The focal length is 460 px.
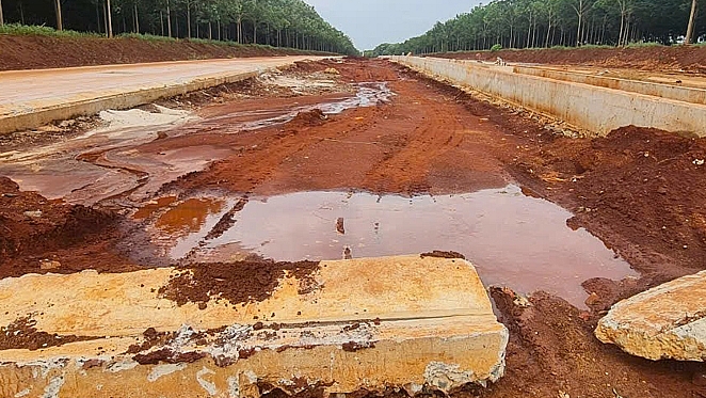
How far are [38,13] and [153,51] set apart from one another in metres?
13.6

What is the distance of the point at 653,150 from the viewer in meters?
5.91

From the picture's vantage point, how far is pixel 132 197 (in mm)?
5004

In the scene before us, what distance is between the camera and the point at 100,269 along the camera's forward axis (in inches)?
133

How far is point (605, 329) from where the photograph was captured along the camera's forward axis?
8.70 feet

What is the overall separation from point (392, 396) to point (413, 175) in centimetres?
431

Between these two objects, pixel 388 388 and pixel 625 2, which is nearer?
pixel 388 388

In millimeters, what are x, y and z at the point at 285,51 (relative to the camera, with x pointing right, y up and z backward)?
(-10785, 23712, -73618)

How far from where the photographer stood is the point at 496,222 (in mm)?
4691

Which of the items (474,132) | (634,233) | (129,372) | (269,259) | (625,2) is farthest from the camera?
(625,2)

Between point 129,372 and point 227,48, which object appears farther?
point 227,48

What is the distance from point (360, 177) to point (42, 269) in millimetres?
3705

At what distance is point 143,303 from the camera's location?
8.12 ft

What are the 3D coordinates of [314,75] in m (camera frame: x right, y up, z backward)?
(-2.19, 7.08, -26.14)

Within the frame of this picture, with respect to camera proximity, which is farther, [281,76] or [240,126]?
[281,76]

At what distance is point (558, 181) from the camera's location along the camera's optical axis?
6.18 meters

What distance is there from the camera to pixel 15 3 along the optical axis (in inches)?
1339

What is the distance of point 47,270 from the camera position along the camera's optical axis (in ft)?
10.8

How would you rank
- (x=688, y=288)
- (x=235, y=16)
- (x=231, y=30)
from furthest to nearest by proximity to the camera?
(x=231, y=30) → (x=235, y=16) → (x=688, y=288)

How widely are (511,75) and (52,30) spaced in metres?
23.7

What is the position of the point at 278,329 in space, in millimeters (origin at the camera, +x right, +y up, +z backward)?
(-355, -624, -2261)

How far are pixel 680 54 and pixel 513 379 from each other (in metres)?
32.0

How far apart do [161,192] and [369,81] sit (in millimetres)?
21545
